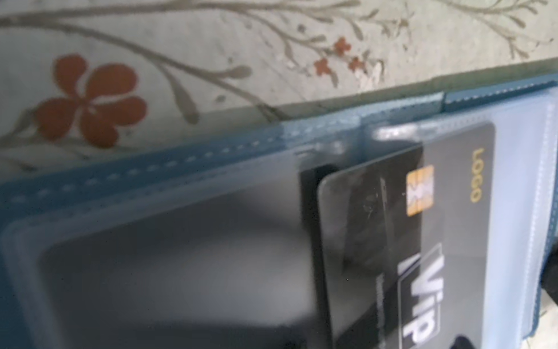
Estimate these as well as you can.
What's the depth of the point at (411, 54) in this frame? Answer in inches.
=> About 3.6 inches
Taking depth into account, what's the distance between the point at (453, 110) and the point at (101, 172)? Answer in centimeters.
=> About 7.9 centimeters
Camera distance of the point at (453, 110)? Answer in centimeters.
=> About 9.4 centimeters
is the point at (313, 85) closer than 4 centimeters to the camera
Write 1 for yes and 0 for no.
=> 0
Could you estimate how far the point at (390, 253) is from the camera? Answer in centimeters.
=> About 9.6 centimeters
